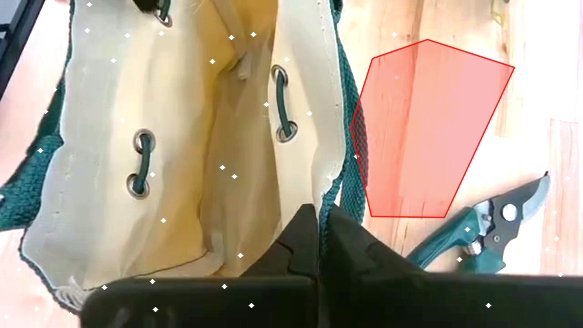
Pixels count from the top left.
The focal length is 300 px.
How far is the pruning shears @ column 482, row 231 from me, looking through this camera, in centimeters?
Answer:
About 21.1 cm.
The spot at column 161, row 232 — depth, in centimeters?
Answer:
About 14.1 cm.
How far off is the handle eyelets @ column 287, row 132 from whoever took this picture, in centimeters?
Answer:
About 12.0 cm.
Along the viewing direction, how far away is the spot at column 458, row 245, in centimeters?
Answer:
About 21.7 cm.
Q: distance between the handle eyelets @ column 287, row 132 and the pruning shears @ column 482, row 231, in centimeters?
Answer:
About 17.7 cm.
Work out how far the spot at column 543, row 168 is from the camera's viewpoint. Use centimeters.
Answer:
About 23.5 cm.
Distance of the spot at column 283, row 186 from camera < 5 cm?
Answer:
No.
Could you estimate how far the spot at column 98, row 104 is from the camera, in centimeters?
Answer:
About 10.1 cm.
